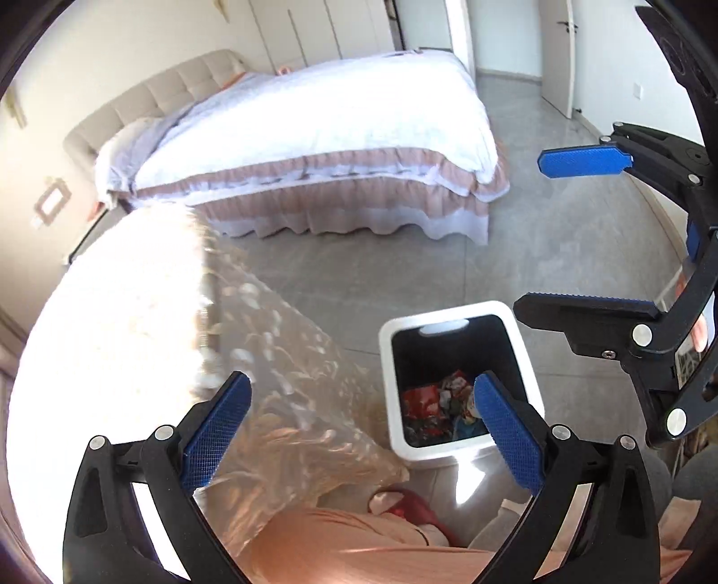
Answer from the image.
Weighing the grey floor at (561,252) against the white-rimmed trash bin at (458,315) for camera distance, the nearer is the white-rimmed trash bin.
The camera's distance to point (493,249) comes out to 807 millimetres.
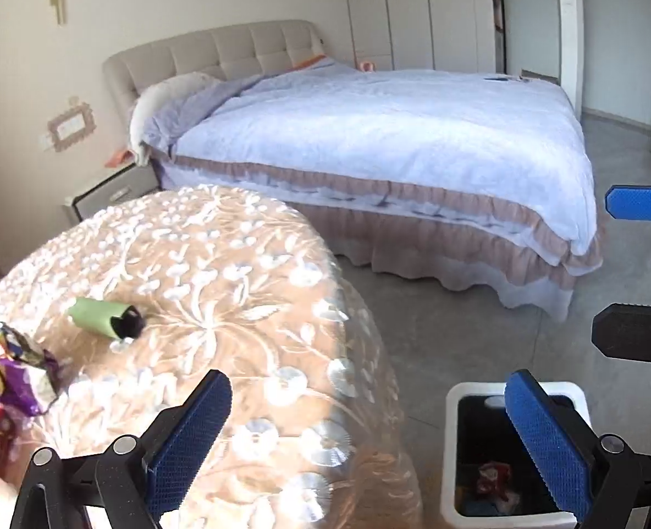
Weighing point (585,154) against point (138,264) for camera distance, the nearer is point (138,264).
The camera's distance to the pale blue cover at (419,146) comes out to 761 millimetres.
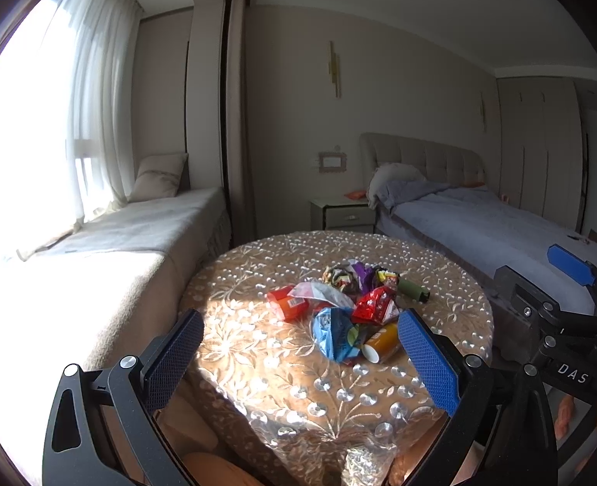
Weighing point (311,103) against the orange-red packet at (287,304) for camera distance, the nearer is the orange-red packet at (287,304).
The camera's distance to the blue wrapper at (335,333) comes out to 320 millimetres.
